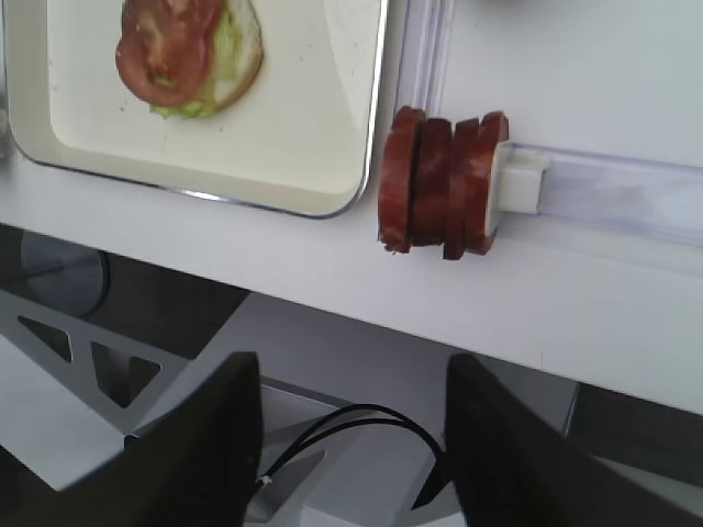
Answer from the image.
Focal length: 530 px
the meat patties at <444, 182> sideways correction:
right 3.8 centimetres
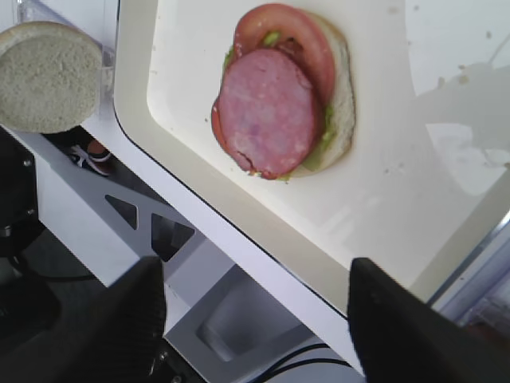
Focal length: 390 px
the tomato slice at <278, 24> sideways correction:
right 1.1 centimetres
